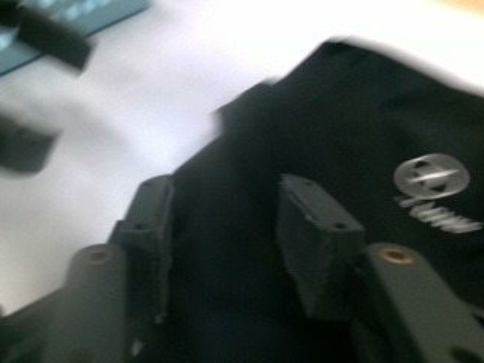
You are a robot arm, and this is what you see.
**How much length does the small pale logo have, in inches?**
1.4 inches

**what depth is the cloth at
In inches, please.**
7.3 inches

